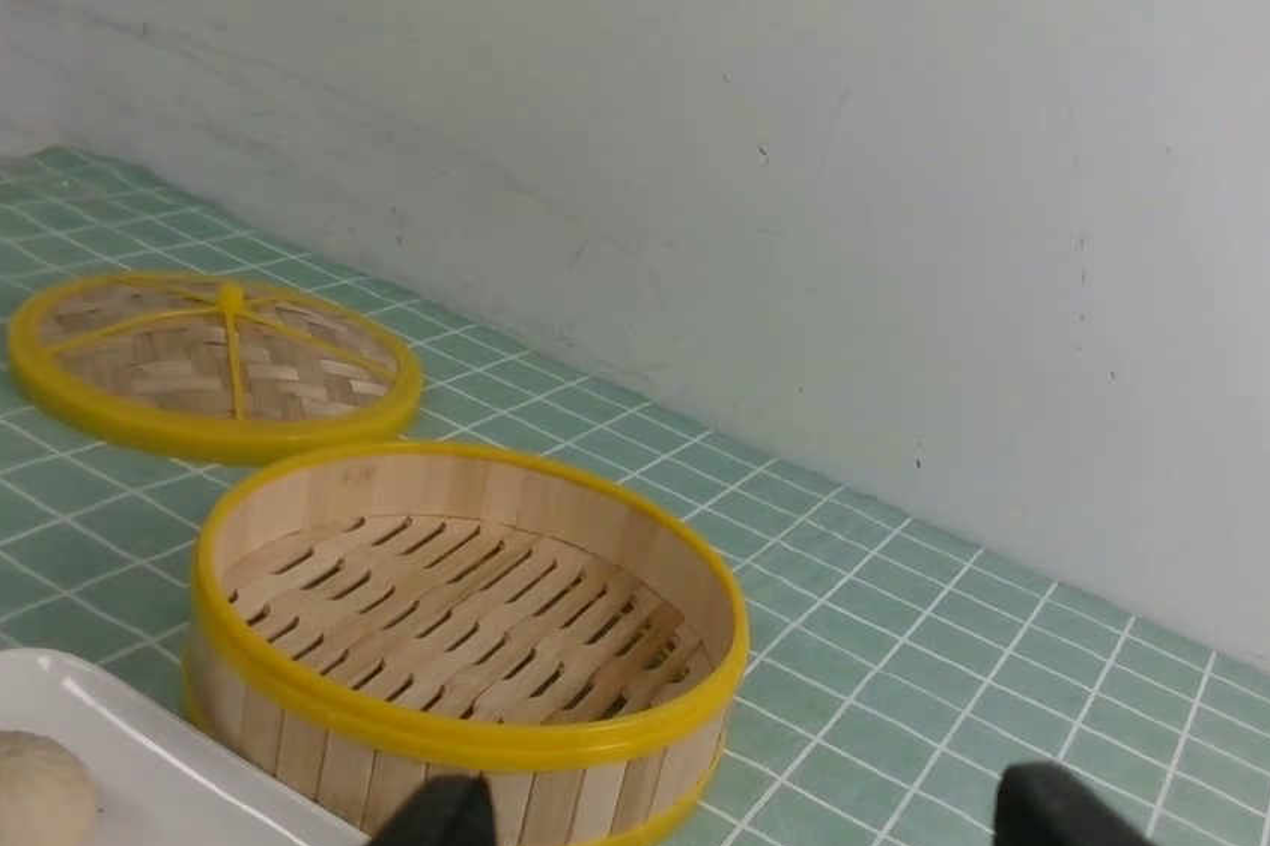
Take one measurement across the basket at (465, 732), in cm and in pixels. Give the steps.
Real size ≈ 22.0 cm
Opposite edges: (195, 548), (724, 745)
Apparent size = sqrt((724 - 195)^2 + (745 - 548)^2) = 564 px
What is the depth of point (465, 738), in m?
0.47
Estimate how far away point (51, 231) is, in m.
0.95
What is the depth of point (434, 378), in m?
0.88
